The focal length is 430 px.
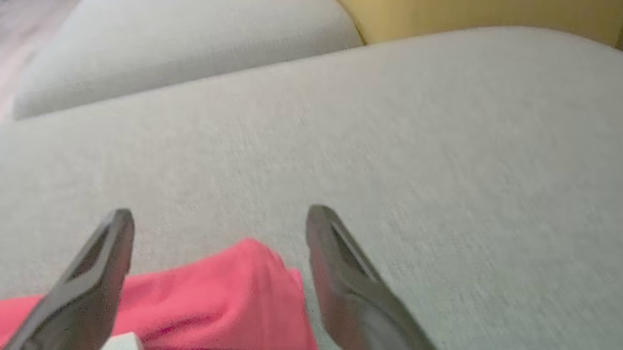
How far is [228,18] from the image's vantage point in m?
0.65

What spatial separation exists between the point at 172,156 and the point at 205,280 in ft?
0.49

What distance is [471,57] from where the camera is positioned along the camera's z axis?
41.3 cm

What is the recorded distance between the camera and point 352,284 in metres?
0.09

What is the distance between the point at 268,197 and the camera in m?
0.26

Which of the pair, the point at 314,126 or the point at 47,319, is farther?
the point at 314,126

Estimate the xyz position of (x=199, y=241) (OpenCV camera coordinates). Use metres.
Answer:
(-0.063, 0.038, 0.234)

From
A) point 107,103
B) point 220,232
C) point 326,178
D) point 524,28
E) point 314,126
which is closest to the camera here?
point 220,232

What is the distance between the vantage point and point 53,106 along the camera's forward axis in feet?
1.91

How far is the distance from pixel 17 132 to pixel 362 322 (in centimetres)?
41.5

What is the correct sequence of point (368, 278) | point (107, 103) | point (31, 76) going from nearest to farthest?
1. point (368, 278)
2. point (107, 103)
3. point (31, 76)

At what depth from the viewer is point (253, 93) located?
38.6 centimetres

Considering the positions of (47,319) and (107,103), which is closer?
(47,319)

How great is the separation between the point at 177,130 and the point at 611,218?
27.7 cm

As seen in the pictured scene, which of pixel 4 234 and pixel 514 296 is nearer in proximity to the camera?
pixel 514 296

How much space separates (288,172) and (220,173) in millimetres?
46

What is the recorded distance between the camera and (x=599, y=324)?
196mm

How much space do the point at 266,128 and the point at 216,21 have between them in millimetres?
395

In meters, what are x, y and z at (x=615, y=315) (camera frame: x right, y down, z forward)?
(0.122, 0.058, 0.200)

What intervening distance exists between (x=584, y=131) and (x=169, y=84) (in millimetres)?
487

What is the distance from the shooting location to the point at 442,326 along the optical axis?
19.6cm

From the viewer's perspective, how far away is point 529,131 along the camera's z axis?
308 millimetres

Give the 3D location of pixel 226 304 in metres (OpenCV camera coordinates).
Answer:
(-0.033, 0.051, 0.166)
